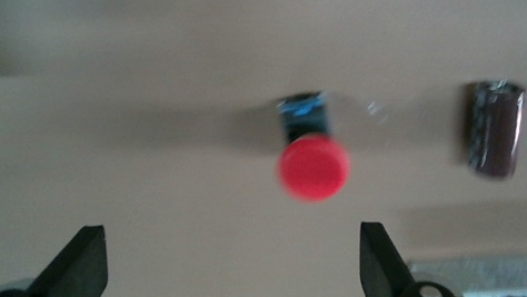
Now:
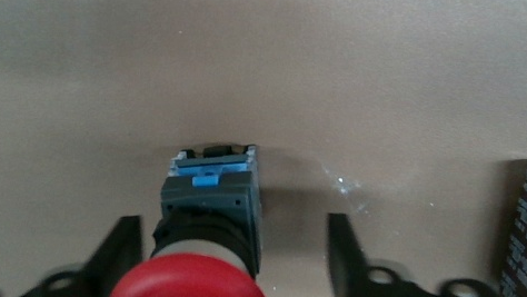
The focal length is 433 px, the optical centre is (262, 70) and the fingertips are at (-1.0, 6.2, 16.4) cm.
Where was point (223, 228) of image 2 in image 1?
[318, 130]
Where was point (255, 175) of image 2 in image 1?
[325, 107]
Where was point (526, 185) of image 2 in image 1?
[473, 97]
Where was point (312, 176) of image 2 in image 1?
[355, 105]
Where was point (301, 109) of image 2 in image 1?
[345, 68]
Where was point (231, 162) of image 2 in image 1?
[312, 100]
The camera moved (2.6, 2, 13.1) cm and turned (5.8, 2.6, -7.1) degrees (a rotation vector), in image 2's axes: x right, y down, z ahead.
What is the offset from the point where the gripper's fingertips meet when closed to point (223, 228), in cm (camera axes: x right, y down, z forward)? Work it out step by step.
In image 1: (318, 130)
Lens distortion: small
Corrected for the turn = (318, 130) rotated by (-5.8, -2.6, 7.1) degrees = (288, 180)
Disparity in x = 288 − 223 = 65 px
Pixels from centre = 288 − 262 = 26 px
Depth = (focal length × move right − pixels from centre × move ahead) / disparity = (433 × 2.6 − 26 × 13.1) / 65 = (1125.8 − 340.6) / 65 = 785.2 / 65 = 12.1 cm
Right of the camera = (x − centre x) × depth / focal length = (223 − 262) × 12.1 / 433 = -1.1 cm
Down from the camera = (y − centre y) × depth / focal length = (228 − 70) × 12.1 / 433 = 4.4 cm
From the fingertips = (right, down, depth) − fingertips = (-1.1, 4.4, 12.1) − (-1.0, 6.2, 16.4) = (-0.1, -1.8, -4.3) cm
Would the fingertips close on that exact spot? no
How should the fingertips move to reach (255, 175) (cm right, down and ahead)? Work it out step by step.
In image 1: (325, 107)
Lens distortion: small
Corrected for the turn = (325, 107) rotated by (-5.8, -2.6, 7.1) degrees = (298, 158)
Disparity in x = 298 − 255 = 43 px
Pixels from centre = 298 − 262 = 36 px
Depth = (focal length × move right − pixels from centre × move ahead) / disparity = (433 × 2.6 − 36 × 13.1) / 43 = (1125.8 − 471.6) / 43 = 654.2 / 43 = 15.2 cm
Right of the camera = (x − centre x) × depth / focal length = (255 − 262) × 15.2 / 433 = -0.2 cm
Down from the camera = (y − centre y) × depth / focal length = (175 − 70) × 15.2 / 433 = 3.7 cm
From the fingertips = (right, down, depth) − fingertips = (-0.2, 3.7, 15.2) − (-1.0, 6.2, 16.4) = (0.8, -2.5, -1.2) cm
Would the fingertips close on that exact spot? no
